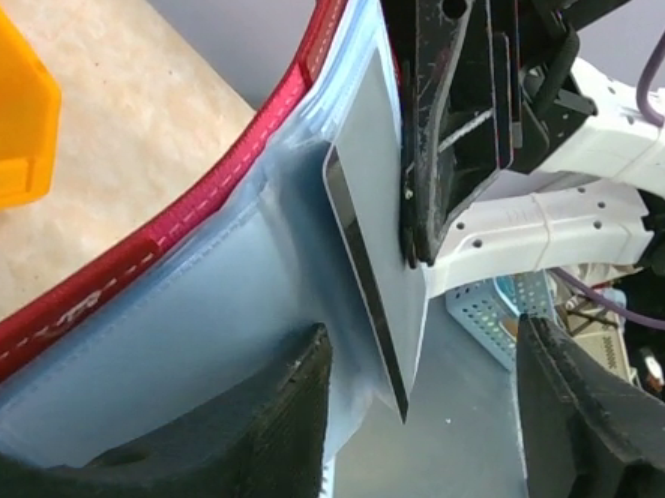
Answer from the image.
<question>Which of the two, the point at (290, 131) or the point at (505, 42), is further from the camera? Reply in plain English.</question>
<answer>Of the two, the point at (290, 131) and the point at (505, 42), the farther is the point at (505, 42).</answer>
<question>farther from camera: the point at (240, 377) or the point at (129, 140)? Reply in plain English.</question>
<answer>Seen from the camera, of the point at (240, 377) and the point at (129, 140) the further one is the point at (129, 140).</answer>
<question>What's the camera depth reading for the point at (191, 275)? Give it in inches. Reply in plain English.</question>
<answer>The camera sees the point at (191, 275) at a depth of 4.4 inches.</answer>
<question>How far does the point at (224, 23) lie from the point of view of this shot? Give it in inches. Reply in plain English.</question>
<answer>The picture puts the point at (224, 23) at a depth of 28.6 inches.</answer>
<question>Checking: how far is the point at (227, 108) from my camera right now? Give it in inches. Reply in plain English.</question>
<answer>The distance between the camera and the point at (227, 108) comes out to 26.6 inches.</answer>
<question>If you measured straight from the point at (191, 275) to the point at (240, 377) with a ruler, what would you get? Give it in inches. Reply in plain English.</question>
<answer>Between the point at (191, 275) and the point at (240, 377), the distance is 1.1 inches.</answer>
<question>If I drew a straight line from the point at (290, 131) to the point at (129, 140), how long would it be? Give it in inches. Reply in plain English.</question>
<answer>The segment joining the point at (290, 131) and the point at (129, 140) has a length of 17.6 inches.</answer>
